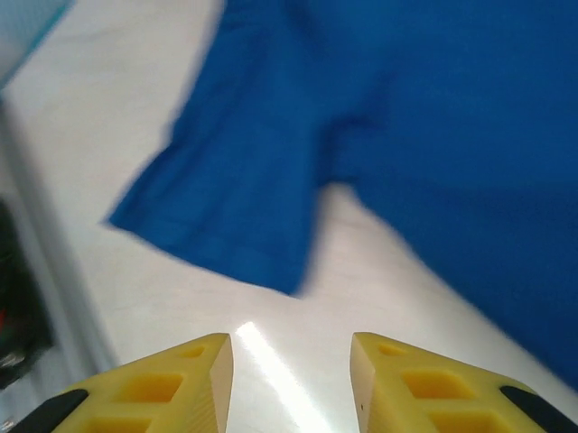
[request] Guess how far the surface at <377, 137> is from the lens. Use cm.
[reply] 20.6 cm
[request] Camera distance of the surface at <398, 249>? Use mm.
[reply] 197 mm
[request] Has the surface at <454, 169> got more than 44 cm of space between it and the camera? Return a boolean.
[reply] False
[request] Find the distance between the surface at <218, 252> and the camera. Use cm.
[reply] 23.7 cm
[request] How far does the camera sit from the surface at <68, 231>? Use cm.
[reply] 32.2 cm
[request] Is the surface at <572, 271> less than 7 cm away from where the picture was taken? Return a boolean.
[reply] False
